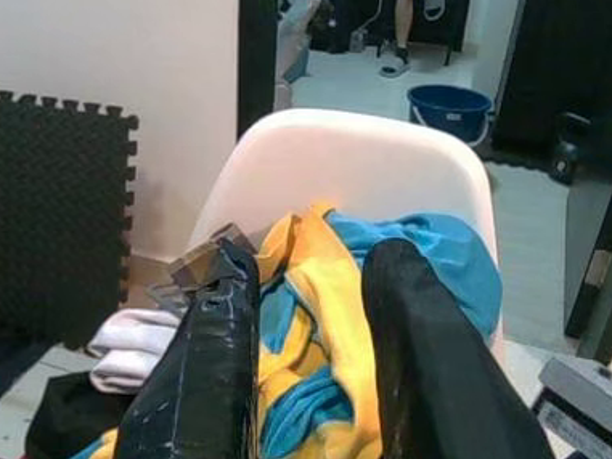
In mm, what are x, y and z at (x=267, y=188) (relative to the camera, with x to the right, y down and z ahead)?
(-44, -46, 720)

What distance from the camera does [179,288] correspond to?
701 mm

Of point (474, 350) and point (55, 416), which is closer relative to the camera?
point (474, 350)

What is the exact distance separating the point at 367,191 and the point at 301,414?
290mm

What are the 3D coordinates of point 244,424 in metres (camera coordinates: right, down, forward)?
(-0.007, 0.021, 0.071)

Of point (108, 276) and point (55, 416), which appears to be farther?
point (108, 276)

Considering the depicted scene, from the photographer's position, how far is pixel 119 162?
1.216 meters

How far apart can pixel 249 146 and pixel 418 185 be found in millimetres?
187

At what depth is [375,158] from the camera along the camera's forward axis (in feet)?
2.343

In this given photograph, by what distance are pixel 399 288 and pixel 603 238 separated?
1501 millimetres

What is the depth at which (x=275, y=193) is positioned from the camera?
0.720 m

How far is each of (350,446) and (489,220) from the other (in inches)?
12.26

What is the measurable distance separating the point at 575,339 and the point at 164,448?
5.376 feet

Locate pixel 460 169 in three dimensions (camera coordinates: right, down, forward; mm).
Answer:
(157, -63, 691)

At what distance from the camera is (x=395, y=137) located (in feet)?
2.336

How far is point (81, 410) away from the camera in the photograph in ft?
1.849

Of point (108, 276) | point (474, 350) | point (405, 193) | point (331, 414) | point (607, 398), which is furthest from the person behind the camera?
point (108, 276)

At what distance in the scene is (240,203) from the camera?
72.1 cm

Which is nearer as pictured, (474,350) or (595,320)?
(474,350)

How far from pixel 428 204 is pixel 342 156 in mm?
104

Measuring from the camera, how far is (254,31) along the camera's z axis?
125.1 centimetres

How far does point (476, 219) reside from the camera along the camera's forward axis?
2.229 ft

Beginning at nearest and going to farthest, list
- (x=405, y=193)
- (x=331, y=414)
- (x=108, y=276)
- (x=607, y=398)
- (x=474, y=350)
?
(x=474, y=350) → (x=607, y=398) → (x=331, y=414) → (x=405, y=193) → (x=108, y=276)
